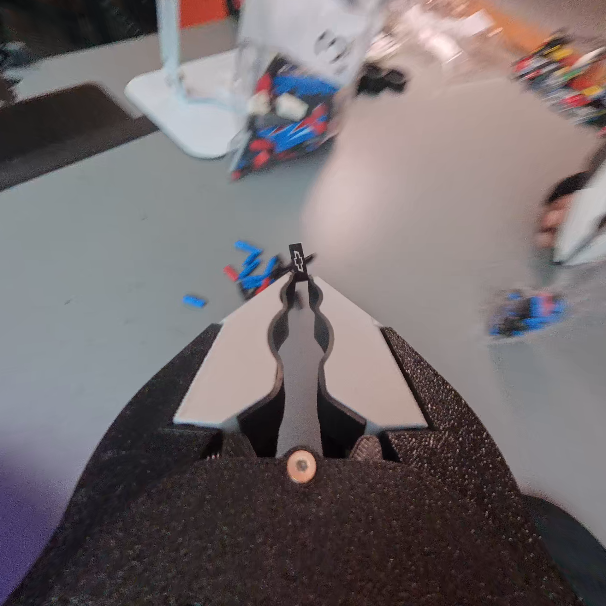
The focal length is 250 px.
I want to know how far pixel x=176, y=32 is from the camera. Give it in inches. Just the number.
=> 9.4
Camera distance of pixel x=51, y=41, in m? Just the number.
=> 1.394
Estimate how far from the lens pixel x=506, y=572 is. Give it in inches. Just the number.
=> 1.5
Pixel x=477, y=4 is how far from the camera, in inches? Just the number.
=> 19.9
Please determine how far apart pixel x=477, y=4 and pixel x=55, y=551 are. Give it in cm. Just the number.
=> 87.8
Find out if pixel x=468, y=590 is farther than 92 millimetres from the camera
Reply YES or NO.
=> NO.
